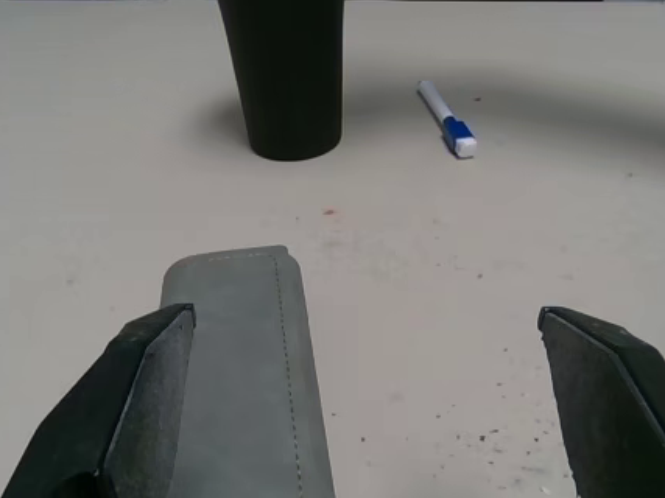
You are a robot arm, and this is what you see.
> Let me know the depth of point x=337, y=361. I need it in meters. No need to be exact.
About 0.24 m.
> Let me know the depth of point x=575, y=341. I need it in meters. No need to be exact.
About 0.10 m.
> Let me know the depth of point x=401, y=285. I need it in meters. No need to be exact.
About 0.27 m.
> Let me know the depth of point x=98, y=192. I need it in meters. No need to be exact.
About 0.36 m.
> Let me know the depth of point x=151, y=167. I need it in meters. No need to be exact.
About 0.38 m.
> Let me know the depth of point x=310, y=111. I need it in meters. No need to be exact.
About 0.36 m.
